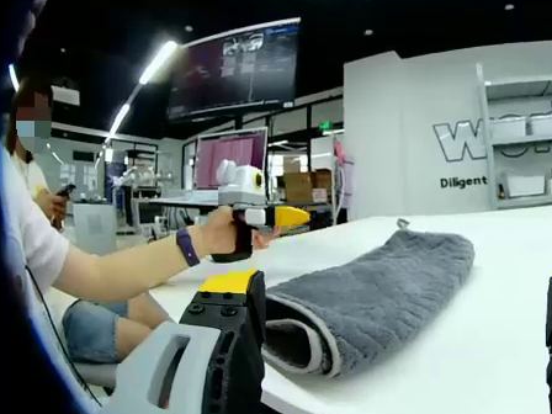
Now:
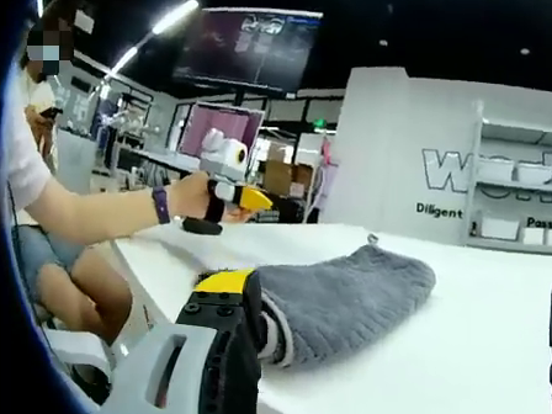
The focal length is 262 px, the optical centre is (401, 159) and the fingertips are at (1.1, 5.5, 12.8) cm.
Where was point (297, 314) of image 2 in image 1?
[337, 318]
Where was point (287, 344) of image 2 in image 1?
[333, 351]
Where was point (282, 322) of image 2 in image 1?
[323, 329]
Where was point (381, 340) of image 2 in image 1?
[430, 325]
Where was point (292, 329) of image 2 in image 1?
[334, 335]
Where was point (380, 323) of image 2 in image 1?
[426, 307]
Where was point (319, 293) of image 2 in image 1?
[360, 291]
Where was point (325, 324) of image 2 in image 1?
[370, 321]
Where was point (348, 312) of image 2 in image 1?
[392, 303]
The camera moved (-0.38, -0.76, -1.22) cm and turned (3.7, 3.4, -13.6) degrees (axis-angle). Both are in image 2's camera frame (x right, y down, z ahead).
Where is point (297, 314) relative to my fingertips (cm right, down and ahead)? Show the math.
In image 1: (337, 318)
Lens distortion: too large to triangulate
Estimated depth ≈ 16.2 cm
Right of the camera ≈ -7.9 cm
Down from the camera ≈ 11.8 cm
Offset = (right, down, depth) − fingertips = (-7.9, 11.8, 16.2) − (1.1, 5.5, 12.8) = (-9.0, 6.3, 3.4) cm
Would the fingertips close on that exact spot? no
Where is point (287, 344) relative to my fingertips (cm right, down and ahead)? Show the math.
In image 1: (333, 351)
Lens distortion: too large to triangulate
Estimated depth ≈ 13.4 cm
Right of the camera ≈ -7.8 cm
Down from the camera ≈ 12.7 cm
Offset = (right, down, depth) − fingertips = (-7.8, 12.7, 13.4) − (1.1, 5.5, 12.8) = (-8.9, 7.2, 0.6) cm
Would the fingertips close on that exact spot? no
